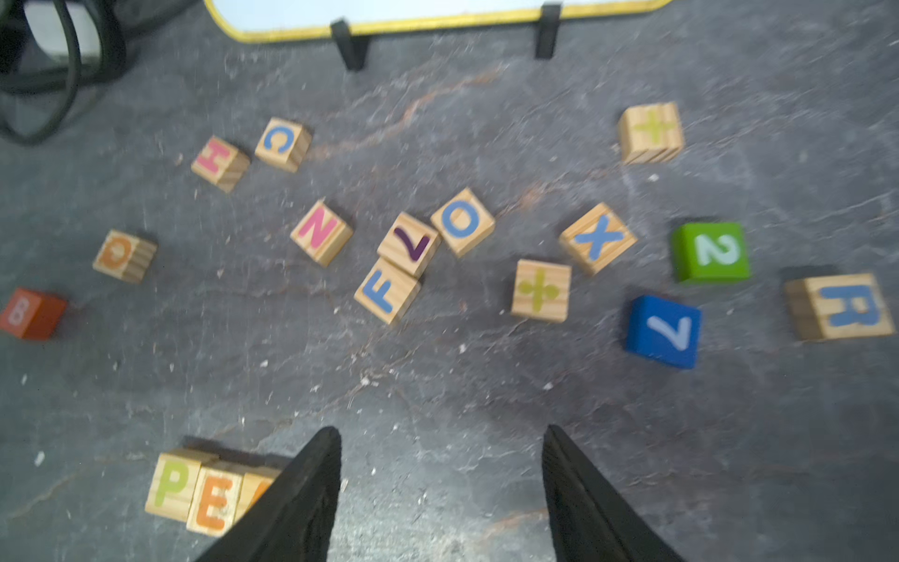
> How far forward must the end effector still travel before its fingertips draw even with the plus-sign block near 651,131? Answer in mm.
roughly 151 millimetres
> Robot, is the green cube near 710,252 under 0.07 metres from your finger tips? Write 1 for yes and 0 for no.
0
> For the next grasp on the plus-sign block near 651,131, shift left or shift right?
right
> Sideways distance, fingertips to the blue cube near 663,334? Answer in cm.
right by 11.6 centimetres
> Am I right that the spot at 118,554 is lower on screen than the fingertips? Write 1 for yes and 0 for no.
1
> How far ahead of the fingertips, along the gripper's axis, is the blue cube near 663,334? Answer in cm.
roughly 7.4 centimetres
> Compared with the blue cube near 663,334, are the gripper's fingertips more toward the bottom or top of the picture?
bottom
